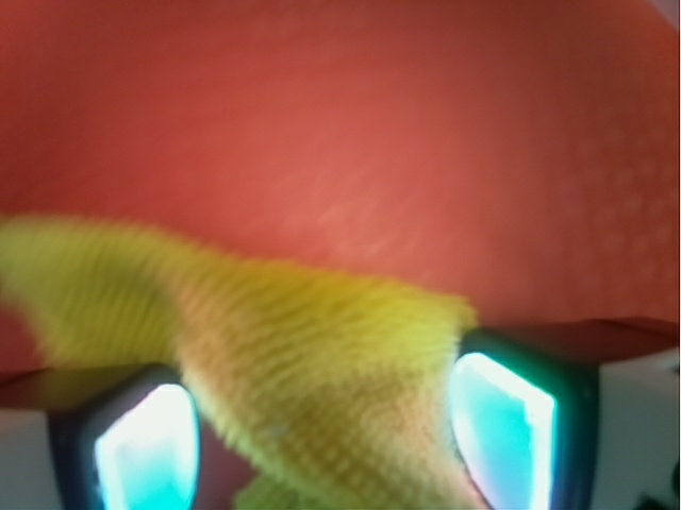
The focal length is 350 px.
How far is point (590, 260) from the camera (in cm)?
8.9
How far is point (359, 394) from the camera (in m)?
0.080
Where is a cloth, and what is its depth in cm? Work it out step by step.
Pixel: (310, 373)
Opposite edges: (28, 321), (444, 412)
Size in pixels = sqrt((444 - 28)^2 + (412 - 321)^2) = 426 px
Physical size ≈ 10.1 cm
Depth = focal length * physical size / size in pixels = 350 * 10.1 / 426 = 8.3 cm
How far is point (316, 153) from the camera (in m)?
0.089
